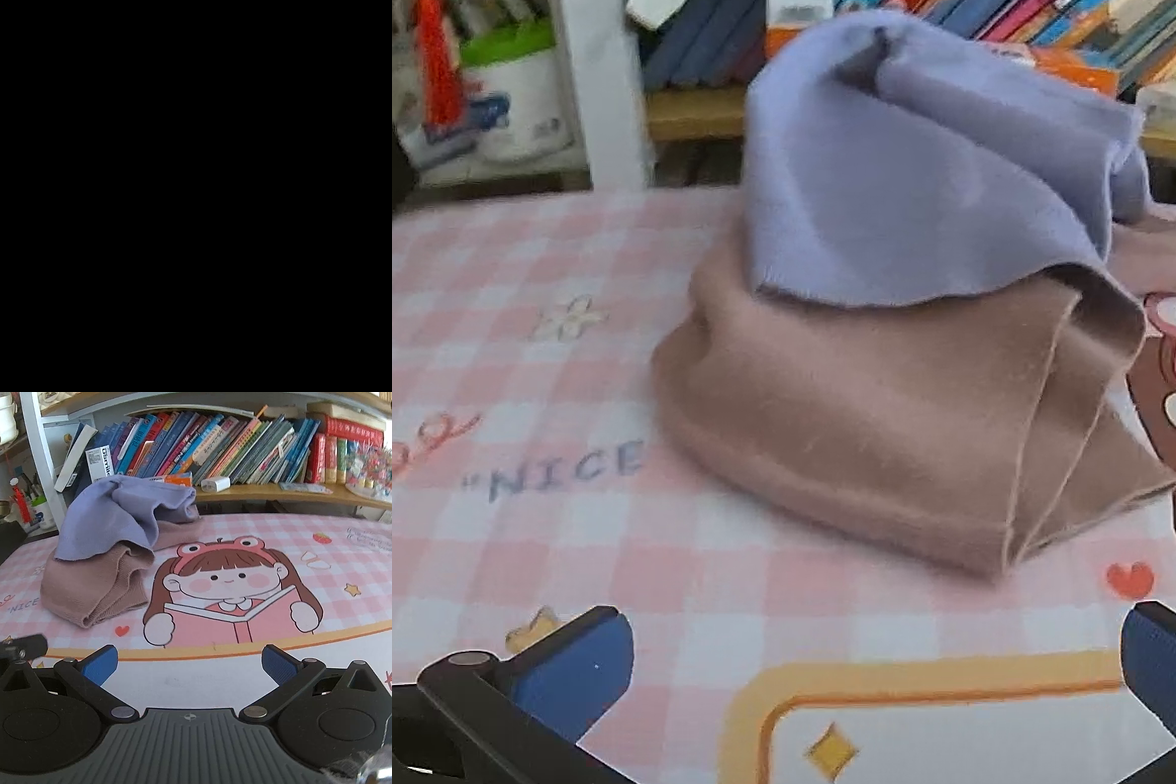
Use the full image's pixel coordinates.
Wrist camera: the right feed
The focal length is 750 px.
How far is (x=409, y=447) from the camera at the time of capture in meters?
0.30

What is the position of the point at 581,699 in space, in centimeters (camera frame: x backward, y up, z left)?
(-11.4, -5.0, 3.5)

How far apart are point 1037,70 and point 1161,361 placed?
0.746 feet

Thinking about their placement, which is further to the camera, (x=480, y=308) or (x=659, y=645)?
(x=480, y=308)

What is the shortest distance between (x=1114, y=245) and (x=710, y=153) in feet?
1.02

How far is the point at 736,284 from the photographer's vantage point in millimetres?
284

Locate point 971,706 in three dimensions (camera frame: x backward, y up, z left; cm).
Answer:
(-19.3, -8.8, -5.1)

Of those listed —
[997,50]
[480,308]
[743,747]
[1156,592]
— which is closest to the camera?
[743,747]

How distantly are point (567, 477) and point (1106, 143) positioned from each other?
0.28 metres

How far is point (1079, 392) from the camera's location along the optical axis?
0.861 feet

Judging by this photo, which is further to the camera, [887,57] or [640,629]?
[887,57]

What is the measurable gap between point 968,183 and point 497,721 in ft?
0.93

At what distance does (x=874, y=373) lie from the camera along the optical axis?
0.27 m

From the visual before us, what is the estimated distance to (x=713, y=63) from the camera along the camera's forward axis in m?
0.51

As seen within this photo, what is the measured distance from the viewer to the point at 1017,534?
0.752ft

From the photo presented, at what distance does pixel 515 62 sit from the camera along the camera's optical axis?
498mm

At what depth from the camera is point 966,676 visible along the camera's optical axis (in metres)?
0.20
